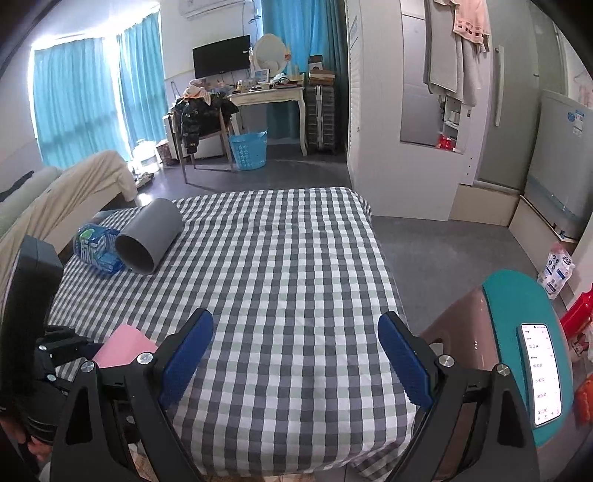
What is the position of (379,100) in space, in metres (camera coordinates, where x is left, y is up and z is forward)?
(-0.380, 0.680, 0.835)

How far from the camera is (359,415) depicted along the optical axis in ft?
0.450

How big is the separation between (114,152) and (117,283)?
1.568 meters

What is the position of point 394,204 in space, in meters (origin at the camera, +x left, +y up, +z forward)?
(-0.550, 0.252, 1.187)

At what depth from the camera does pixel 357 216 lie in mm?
340

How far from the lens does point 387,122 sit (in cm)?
89.9

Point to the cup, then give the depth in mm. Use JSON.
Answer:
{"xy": [124, 347], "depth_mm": 132}

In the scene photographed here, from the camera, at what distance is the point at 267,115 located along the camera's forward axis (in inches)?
89.12

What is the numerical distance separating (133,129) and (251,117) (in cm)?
210.8

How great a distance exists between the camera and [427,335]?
383 millimetres

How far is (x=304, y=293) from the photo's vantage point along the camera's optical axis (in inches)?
9.30

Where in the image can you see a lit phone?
[541,375]

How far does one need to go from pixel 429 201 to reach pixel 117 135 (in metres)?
3.959

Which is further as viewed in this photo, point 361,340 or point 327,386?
point 361,340

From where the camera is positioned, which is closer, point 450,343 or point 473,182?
point 450,343

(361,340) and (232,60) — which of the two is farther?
(232,60)

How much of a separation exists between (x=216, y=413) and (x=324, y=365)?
101mm

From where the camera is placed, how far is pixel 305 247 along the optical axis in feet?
0.955

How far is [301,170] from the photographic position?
186.9 cm

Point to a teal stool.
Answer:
[519, 356]
